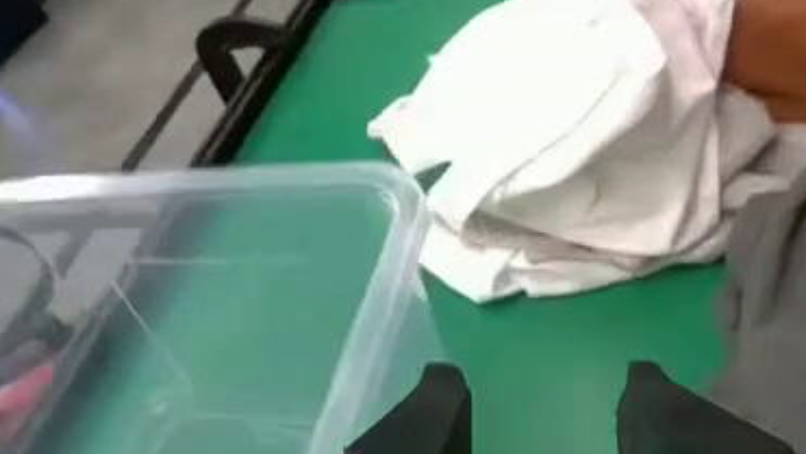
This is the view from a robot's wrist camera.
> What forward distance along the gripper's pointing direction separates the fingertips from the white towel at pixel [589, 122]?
Approx. 0.298 m.
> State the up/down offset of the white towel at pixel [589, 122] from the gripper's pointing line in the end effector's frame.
Move 0.003 m up.
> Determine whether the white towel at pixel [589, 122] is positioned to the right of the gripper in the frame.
Yes
